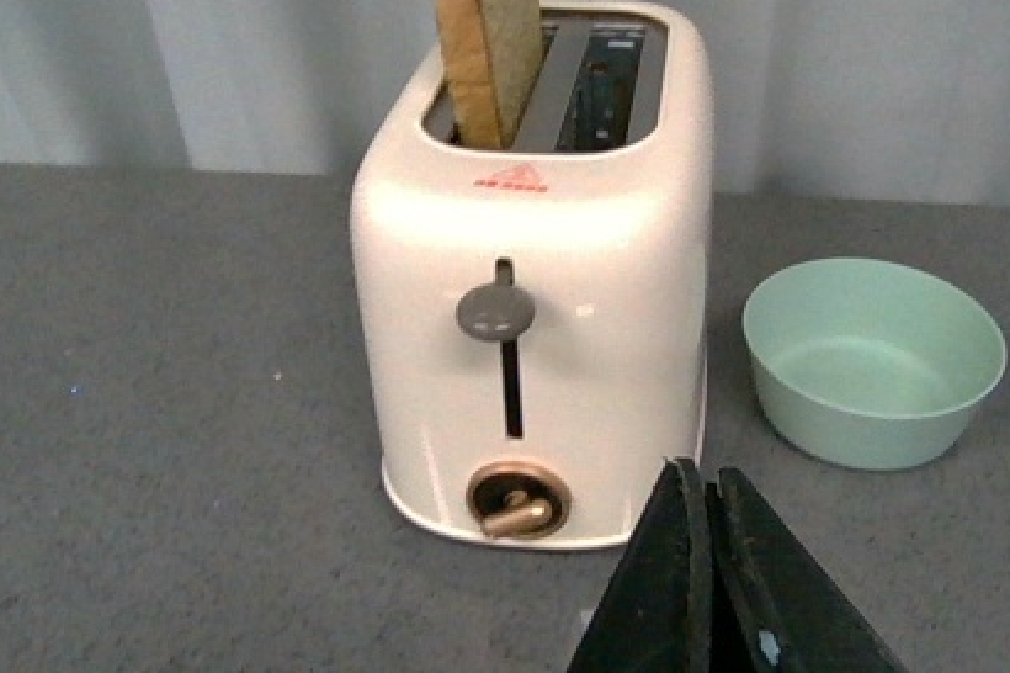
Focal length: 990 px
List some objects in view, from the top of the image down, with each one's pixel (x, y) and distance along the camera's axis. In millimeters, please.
1. white toaster: [533, 311]; 297 mm
2. light green bowl: [858, 363]; 498 mm

